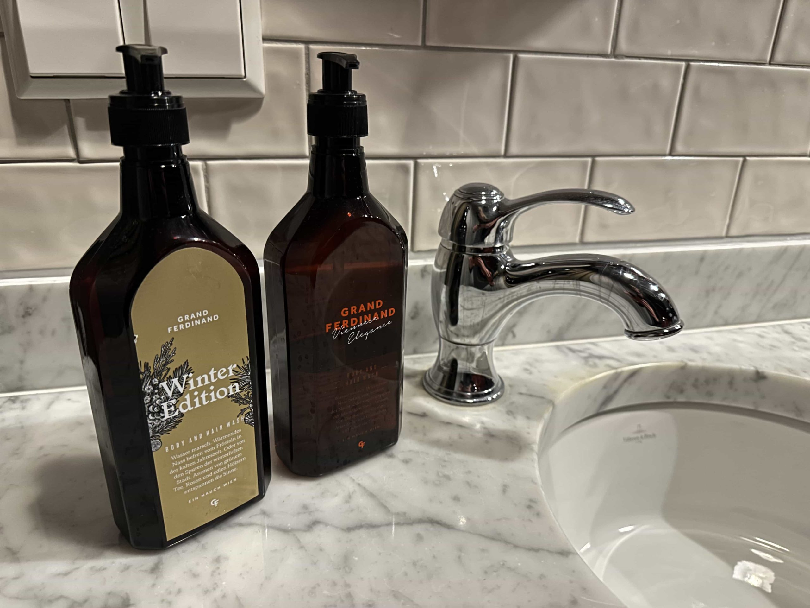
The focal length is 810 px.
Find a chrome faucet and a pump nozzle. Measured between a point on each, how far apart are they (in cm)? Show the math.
Chrome faucet: pixel (518, 283), depth ≈ 45.9 cm
Pump nozzle: pixel (146, 103), depth ≈ 31.3 cm
Difference across the image ≈ 17.7 cm
Depth difference = 45.9 − 31.3 = 14.6 cm
Straight-line distance = √(difference across the image² + depth difference²) = √(17.7² + 14.6²) = 22.9 cm
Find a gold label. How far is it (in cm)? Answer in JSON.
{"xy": [197, 386], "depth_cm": 35.2}
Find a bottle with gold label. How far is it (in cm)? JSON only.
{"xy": [168, 332], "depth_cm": 33.5}
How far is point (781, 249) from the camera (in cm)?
60.1
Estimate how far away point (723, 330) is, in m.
0.616
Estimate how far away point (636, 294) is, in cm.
42.6
